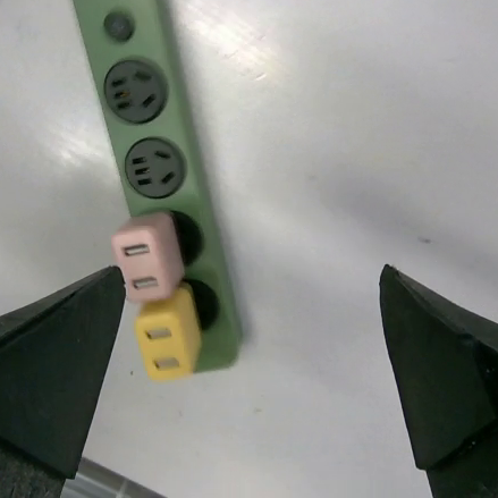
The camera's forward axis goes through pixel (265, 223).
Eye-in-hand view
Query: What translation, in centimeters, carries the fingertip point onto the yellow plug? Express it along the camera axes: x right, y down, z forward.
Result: (-4.4, 3.3, 7.5)
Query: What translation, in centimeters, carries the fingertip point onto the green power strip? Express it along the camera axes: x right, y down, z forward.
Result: (-6.9, -13.0, 8.1)
